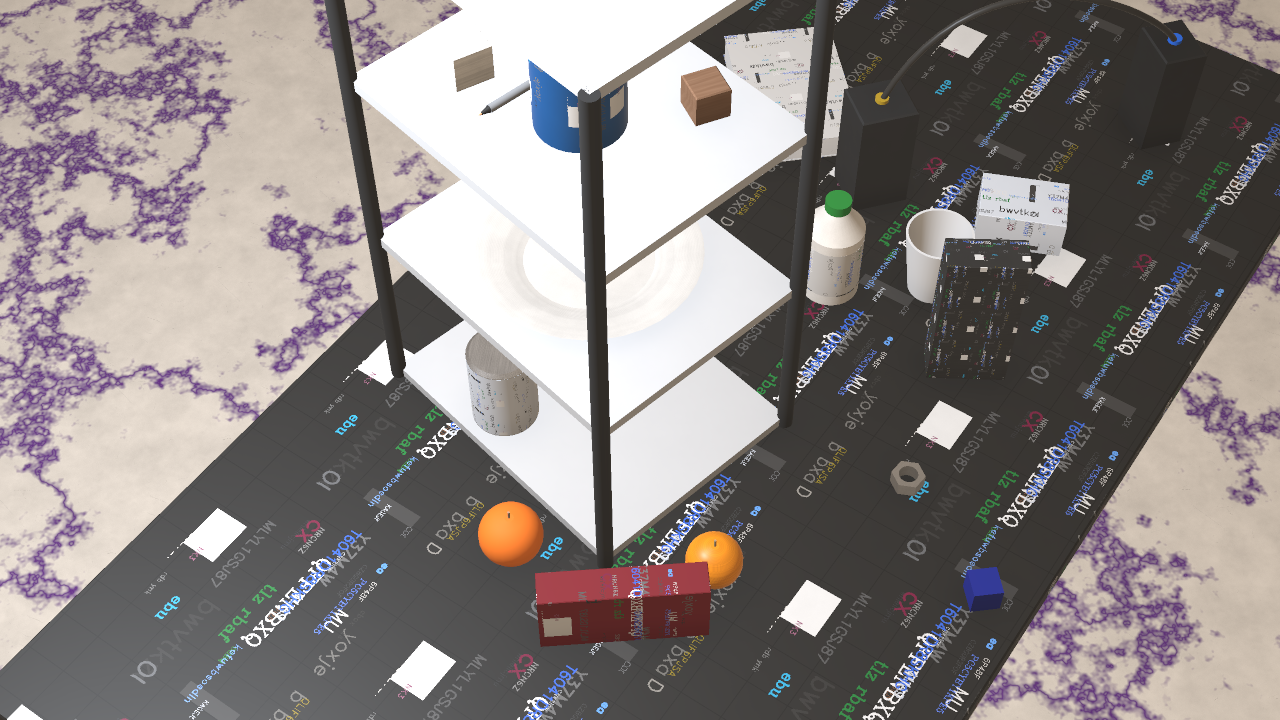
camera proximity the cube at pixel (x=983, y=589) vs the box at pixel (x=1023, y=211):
the cube
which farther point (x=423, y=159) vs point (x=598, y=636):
point (x=423, y=159)
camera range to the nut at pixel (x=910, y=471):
6 feet
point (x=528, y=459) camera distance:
7 feet
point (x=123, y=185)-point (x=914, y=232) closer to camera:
point (x=914, y=232)
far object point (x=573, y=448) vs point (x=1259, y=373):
point (x=1259, y=373)
